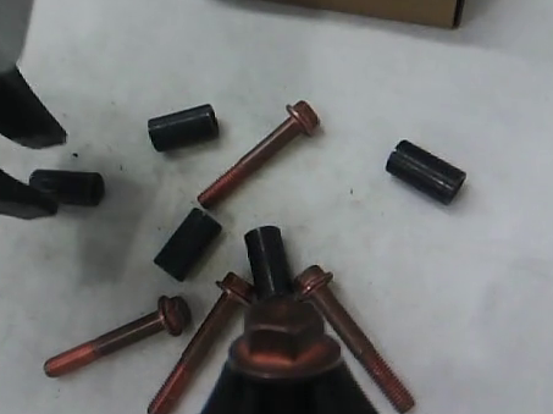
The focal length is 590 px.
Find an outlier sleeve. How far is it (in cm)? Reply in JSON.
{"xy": [424, 171], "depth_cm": 27.9}
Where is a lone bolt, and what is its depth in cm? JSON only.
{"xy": [253, 154], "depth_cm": 30.5}
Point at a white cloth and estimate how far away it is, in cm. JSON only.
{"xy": [543, 319], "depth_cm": 25.7}
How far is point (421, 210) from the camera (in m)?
0.28
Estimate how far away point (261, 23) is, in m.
0.34
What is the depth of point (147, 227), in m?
0.31
